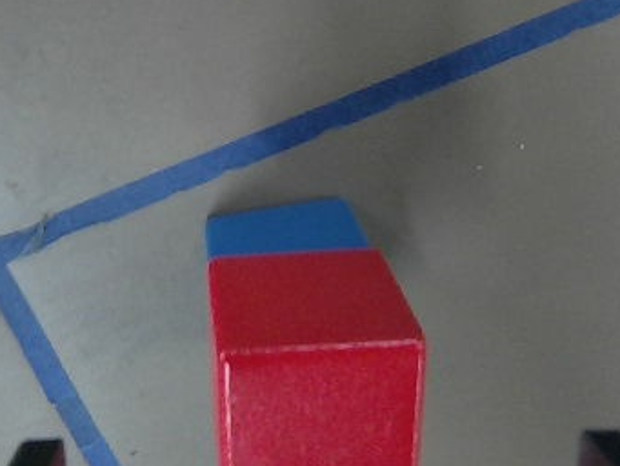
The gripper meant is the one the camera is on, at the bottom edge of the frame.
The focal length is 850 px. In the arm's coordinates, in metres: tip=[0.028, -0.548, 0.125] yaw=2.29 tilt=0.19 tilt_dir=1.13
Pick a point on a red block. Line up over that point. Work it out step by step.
Red block: at (317, 332)
Spot straight below the gripper: (290, 345)
Error right in the image ~ 0.006 m
Error up in the image ~ 0.001 m
Image right, in the arm's axes = (cos(yaw), sin(yaw)) = (cos(2.29), sin(2.29)) = (-0.659, 0.752)
Image up, in the arm's axes = (-sin(yaw), cos(yaw)) = (-0.752, -0.659)
Move = error right * image right + error up * image up = 0.006 * (-0.659, 0.752) + 0.001 * (-0.752, -0.659) = (-0.005, 0.004) m
New position = tip + move = (0.028, -0.548) + (-0.005, 0.004) = (0.023, -0.544) m
Distance to move = sqrt((-0.005)**2 + 0.004**2) = 0.006 m
Lined up to begin with (within 0.02 m)? 0.006 < 0.02, so yes
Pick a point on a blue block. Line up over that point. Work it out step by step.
Blue block: at (313, 226)
Spot straight below the gripper: (290, 345)
Error right in the image ~ 0.016 m
Error up in the image ~ 0.000 m
Image right, in the arm's axes = (cos(yaw), sin(yaw)) = (cos(2.29), sin(2.29)) = (-0.659, 0.752)
Image up, in the arm's axes = (-sin(yaw), cos(yaw)) = (-0.752, -0.659)
Move = error right * image right + error up * image up = 0.016 * (-0.659, 0.752) + 0.000 * (-0.752, -0.659) = (-0.011, 0.012) m
New position = tip + move = (0.028, -0.548) + (-0.011, 0.012) = (0.017, -0.536) m
Distance to move = sqrt((-0.011)**2 + 0.012**2) = 0.016 m
Lined up to begin with (within 0.02 m)? 0.016 < 0.02, so yes
